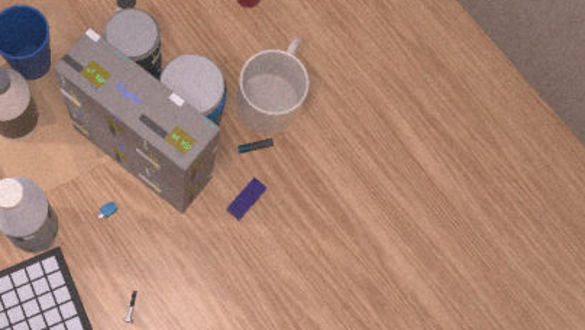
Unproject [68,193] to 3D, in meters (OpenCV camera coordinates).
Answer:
(-0.270, 0.035, 1.072)

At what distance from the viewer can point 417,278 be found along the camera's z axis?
1102mm

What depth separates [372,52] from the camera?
117.1cm

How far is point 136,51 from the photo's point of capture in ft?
3.285

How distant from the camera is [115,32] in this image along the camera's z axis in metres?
1.004

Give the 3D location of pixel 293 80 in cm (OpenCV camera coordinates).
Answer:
(0.1, -10.5, 112.3)

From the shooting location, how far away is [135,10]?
1014 millimetres

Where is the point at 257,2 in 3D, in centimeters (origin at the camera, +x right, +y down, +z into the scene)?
(-4.5, -20.9, 115.7)

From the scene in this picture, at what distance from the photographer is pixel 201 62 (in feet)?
3.402

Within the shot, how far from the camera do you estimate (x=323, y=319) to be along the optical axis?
1075 millimetres

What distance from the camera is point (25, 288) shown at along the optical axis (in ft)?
3.346

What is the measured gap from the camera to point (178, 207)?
1061 millimetres
